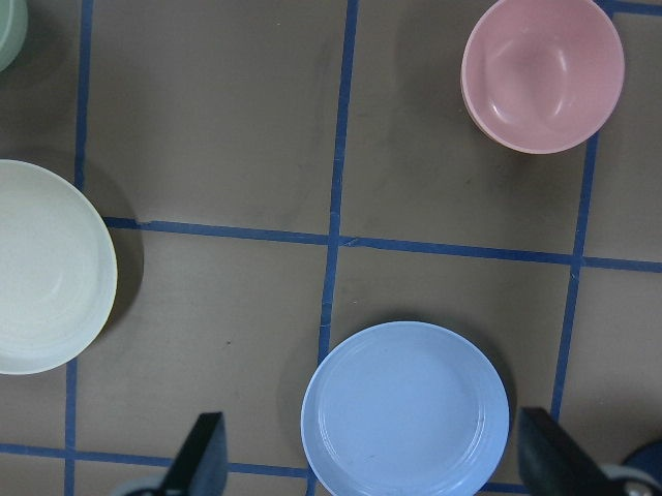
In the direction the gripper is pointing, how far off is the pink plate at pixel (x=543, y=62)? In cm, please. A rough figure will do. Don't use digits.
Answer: Thirty-one centimetres
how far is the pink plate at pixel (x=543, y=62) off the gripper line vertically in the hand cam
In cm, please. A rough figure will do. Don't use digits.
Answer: Twenty centimetres up
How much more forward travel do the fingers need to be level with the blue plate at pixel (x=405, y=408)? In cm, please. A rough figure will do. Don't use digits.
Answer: Thirty-one centimetres
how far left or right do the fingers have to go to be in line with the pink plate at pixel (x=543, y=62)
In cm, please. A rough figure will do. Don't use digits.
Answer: Eighteen centimetres to the right
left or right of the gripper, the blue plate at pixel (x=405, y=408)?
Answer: Right
